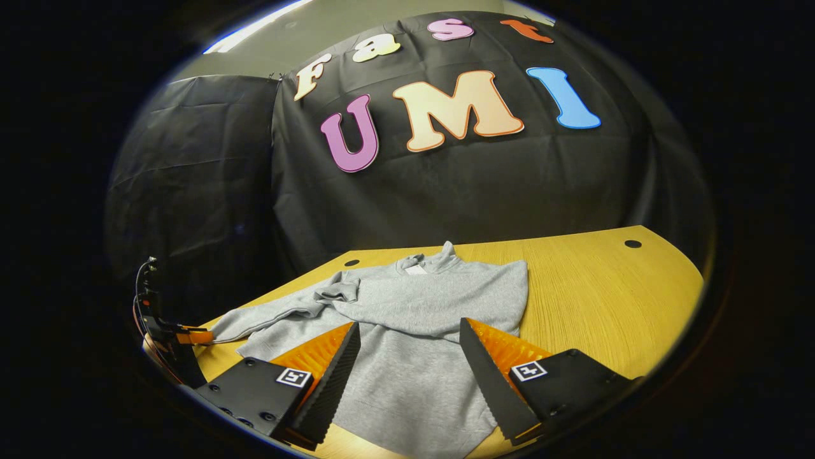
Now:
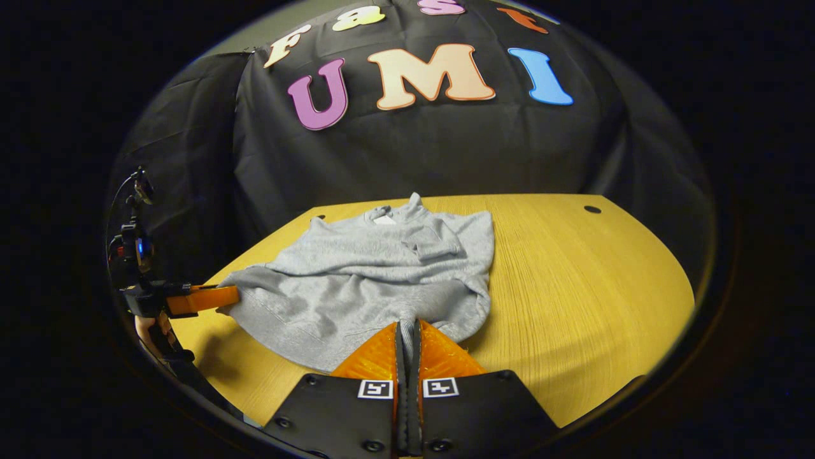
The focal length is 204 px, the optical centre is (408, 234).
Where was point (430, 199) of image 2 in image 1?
[465, 247]
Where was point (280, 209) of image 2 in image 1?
[317, 248]
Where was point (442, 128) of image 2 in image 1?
[475, 169]
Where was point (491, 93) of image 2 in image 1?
[520, 125]
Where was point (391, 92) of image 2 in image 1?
[419, 131]
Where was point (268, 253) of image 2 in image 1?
[299, 291]
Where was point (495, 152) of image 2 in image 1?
[531, 191]
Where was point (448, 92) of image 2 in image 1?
[476, 128]
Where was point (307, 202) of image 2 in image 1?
[344, 244]
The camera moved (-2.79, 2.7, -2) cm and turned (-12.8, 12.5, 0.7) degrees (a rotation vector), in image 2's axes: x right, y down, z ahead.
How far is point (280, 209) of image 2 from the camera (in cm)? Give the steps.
In image 1: (317, 248)
Lens distortion: too large to triangulate
Depth by eye ≈ 81.7 cm
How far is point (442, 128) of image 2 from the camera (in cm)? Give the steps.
In image 1: (475, 169)
Lens distortion: too large to triangulate
Depth by eye ≈ 53.2 cm
